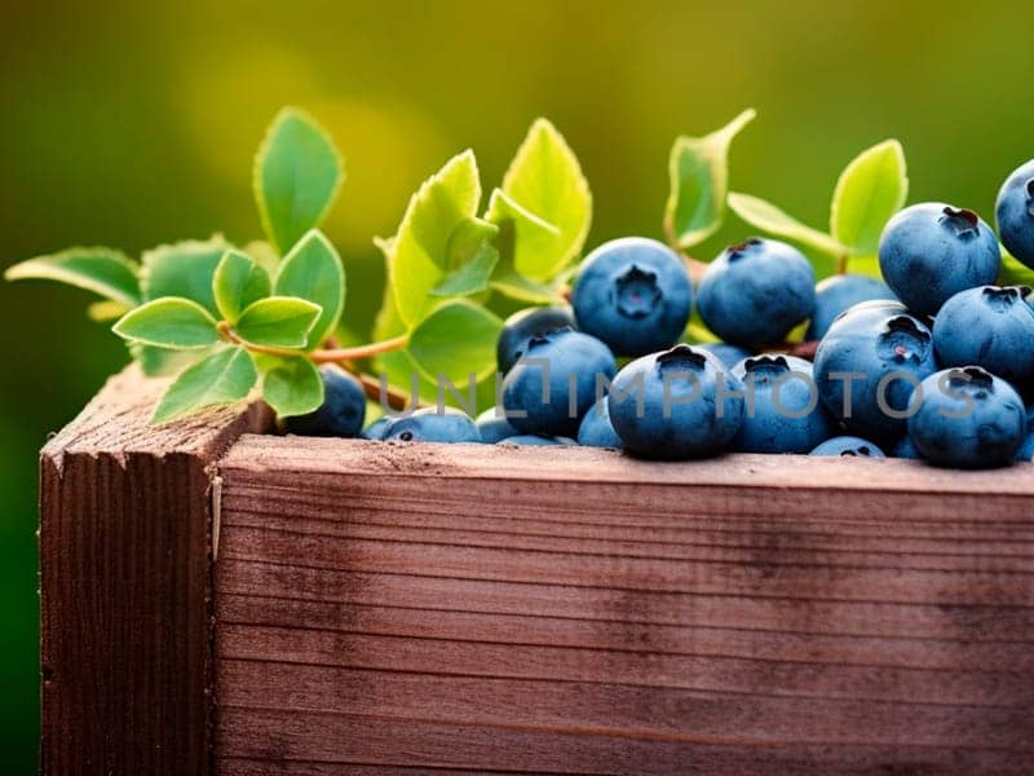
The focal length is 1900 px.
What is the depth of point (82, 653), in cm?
23.0
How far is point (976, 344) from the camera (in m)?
0.228
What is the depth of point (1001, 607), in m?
0.218
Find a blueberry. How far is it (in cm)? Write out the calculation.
Location: (677, 404)
Endpoints: (609, 409), (743, 402)
Size in pixels = sqrt((743 - 609)**2 + (409 - 402)**2) = 134 px
Physical size ~ 1.6 cm
Depth = focal length * physical size / size in pixels = 1900 * 1.6 / 134 = 22.7 cm
